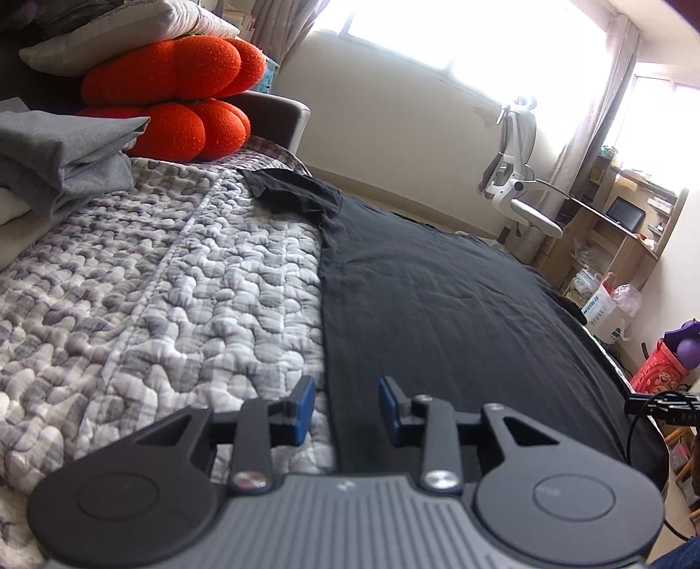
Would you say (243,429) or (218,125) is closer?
(243,429)

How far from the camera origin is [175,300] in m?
0.197

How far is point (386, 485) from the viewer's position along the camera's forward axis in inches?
2.43

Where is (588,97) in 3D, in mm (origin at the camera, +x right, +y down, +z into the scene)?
(1899, -1659, 1610)

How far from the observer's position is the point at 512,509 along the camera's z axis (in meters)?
0.050

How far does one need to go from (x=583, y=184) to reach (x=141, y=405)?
9.979ft

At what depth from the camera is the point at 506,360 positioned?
10.57 inches

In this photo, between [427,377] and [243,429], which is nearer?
[243,429]

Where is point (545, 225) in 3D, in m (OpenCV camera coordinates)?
(1.189, -0.502, 1.638)

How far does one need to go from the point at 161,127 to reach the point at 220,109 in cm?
14.6

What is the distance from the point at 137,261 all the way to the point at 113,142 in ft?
0.400

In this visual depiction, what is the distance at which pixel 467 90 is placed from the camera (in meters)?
1.866

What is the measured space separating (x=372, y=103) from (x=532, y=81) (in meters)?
1.324

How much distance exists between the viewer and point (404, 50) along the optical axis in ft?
5.666

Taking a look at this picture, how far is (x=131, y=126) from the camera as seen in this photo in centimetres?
23.4

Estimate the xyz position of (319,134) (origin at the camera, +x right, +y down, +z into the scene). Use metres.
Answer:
(-0.179, -1.223, 2.054)

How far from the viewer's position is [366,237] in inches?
15.24

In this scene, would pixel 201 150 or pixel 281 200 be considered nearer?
pixel 281 200

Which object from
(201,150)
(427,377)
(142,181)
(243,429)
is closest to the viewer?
(243,429)

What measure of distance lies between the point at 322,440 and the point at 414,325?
0.457 feet

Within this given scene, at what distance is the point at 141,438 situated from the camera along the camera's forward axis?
2.86 inches

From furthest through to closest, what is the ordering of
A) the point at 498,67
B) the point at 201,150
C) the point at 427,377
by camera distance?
the point at 498,67 → the point at 201,150 → the point at 427,377

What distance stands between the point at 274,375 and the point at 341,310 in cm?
8.6
